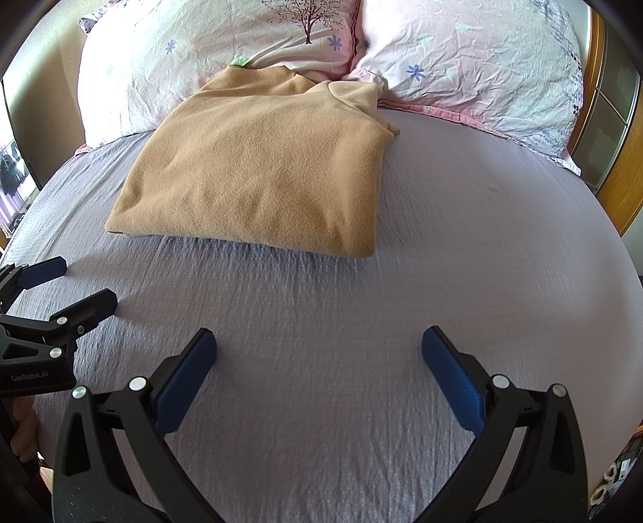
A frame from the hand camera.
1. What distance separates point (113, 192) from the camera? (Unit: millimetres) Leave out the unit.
190
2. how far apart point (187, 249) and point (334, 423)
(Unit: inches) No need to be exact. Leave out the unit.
5
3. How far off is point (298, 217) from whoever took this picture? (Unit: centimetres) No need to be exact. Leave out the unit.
13
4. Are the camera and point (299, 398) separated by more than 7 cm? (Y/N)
Y
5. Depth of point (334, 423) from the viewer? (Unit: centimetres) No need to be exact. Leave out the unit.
9
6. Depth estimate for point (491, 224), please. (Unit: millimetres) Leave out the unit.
161
